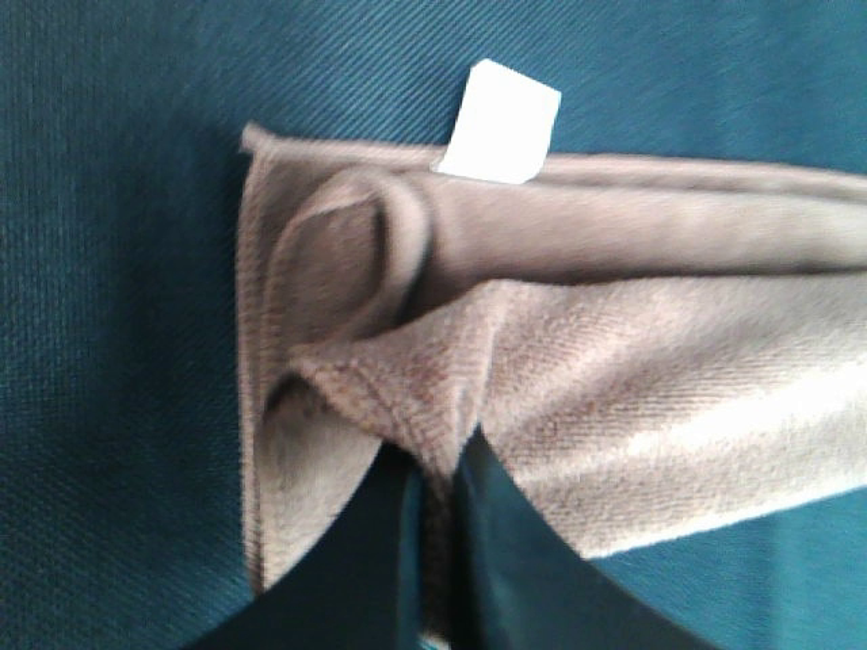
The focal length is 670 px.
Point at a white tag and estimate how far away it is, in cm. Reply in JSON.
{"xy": [497, 122], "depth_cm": 17.9}
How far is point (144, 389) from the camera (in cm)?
14.4
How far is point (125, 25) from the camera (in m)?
0.141
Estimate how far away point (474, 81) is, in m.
0.176
